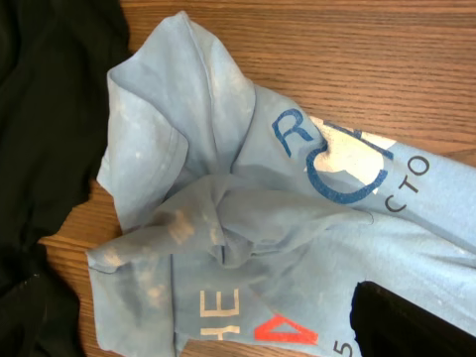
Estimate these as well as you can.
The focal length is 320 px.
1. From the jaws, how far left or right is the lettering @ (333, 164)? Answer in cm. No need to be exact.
right by 10 cm
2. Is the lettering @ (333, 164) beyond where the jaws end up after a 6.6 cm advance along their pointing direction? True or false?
true
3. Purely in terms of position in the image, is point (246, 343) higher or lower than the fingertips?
lower
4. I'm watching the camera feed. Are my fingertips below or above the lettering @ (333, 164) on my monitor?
below
